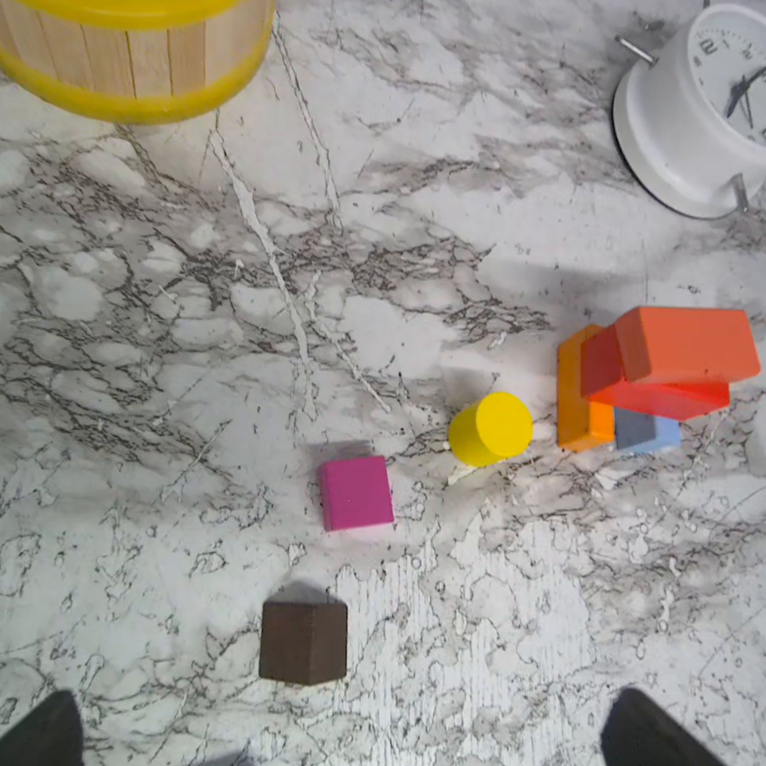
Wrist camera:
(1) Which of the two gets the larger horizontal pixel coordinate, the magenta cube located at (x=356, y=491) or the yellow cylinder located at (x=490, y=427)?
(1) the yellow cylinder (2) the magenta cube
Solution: 1
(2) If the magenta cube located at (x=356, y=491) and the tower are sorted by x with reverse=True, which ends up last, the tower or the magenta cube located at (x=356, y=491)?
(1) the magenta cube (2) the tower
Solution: 1
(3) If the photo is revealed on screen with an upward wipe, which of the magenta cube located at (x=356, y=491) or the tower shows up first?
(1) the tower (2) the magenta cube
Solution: 2
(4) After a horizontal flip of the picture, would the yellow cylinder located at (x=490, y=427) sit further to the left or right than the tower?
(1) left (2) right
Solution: 2
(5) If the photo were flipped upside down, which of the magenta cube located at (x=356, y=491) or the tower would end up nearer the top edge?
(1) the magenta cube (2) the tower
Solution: 1
